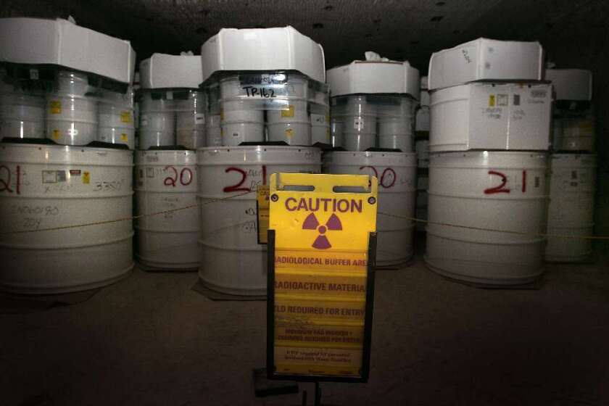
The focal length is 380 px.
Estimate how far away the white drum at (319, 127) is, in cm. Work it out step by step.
Endpoints: (320, 114), (322, 143)
Actual span ≈ 33.7 cm
Apparent span = √((322 - 320)² + (143 - 114)²) = 29 px
Distance = focal length × actual span / apparent span = 380 × 33.7 / 29 = 441.6 cm
